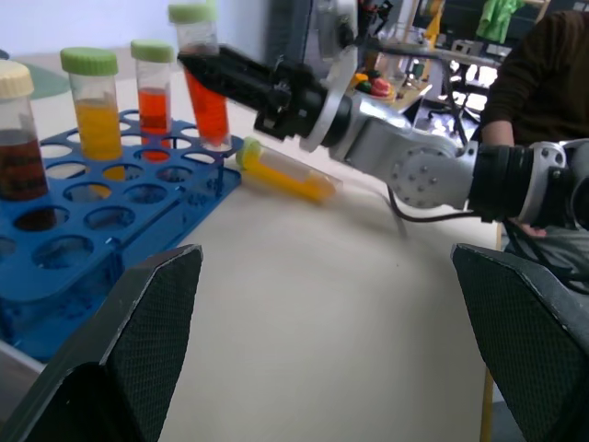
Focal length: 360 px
the camera and the dark sleeve seen at column 543, row 83 less than 40 centimeters apart? Answer in JSON.
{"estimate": false}
Let me know the depth of the yellow test tube seen at column 286, row 176. (Unit: centimeters) Answer in JSON.
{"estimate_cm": 37.5}
For pixel column 495, row 372 and pixel column 339, row 326, whose distance to the camera is larger? Answer in JSON.
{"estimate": "pixel column 339, row 326"}
Need to know if pixel column 379, row 164 is further from the camera than pixel column 26, row 375. Answer in JSON.
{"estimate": true}
Where along the depth axis is pixel column 312, row 429, counting from the camera? (Unit: centimeters) Answer in JSON.
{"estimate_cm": 18.2}
